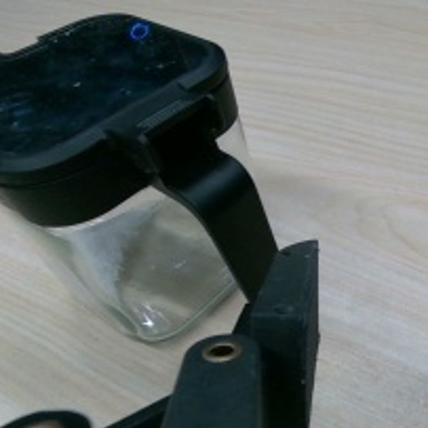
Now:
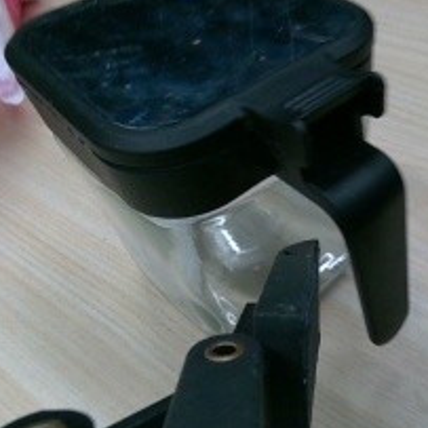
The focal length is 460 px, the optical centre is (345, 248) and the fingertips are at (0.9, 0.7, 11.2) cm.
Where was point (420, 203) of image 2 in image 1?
[321, 207]
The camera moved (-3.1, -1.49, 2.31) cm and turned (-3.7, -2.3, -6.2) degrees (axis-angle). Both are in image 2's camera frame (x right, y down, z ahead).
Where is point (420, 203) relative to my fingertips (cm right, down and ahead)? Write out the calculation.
Match in image 1: (321, 207)
Lens distortion: small
Without the rotation = (321, 207) rotated by (3.7, 2.3, 6.2) degrees = (346, 176)
Disparity in x = 346 - 420 = -74 px
Pixels from centre = 346 - 345 = 1 px
Depth = (focal length × move right - pixels from centre × move ahead) / disparity = (460 × (-3.1) - 1 × 2.31) / (-74) = (-1426 - 2.31) / (-74) = -1428.31 / (-74) = 19.3 cm
Right of the camera = (x - centre x) × depth / focal length = (420 - 345) × 19.3 / 460 = 3.1 cm
Down from the camera = (y - centre y) × depth / focal length = (203 - 248) × 19.3 / 460 = -1.9 cm
Offset = (right, down, depth) - fingertips = (3.1, -1.9, 19.3) - (0.9, 0.7, 11.2) = (2.2, -2.6, 8.1) cm
Would the fingertips close on that exact spot? no
